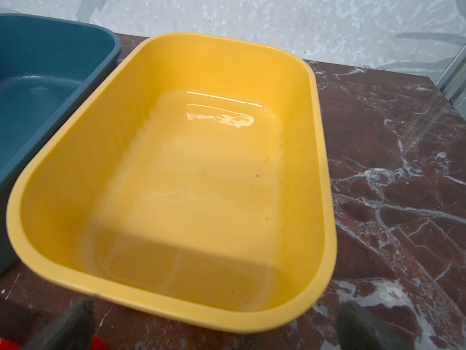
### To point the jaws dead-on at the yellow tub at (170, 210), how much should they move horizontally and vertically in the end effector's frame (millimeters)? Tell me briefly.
You'd move 34 mm to the left and 27 mm down.

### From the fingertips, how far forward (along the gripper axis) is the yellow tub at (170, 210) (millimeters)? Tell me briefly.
Roughly 100 mm.

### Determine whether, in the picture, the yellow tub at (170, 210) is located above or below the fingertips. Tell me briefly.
The yellow tub at (170, 210) appears above the fingertips in the picture.

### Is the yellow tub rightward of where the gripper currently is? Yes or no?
No.

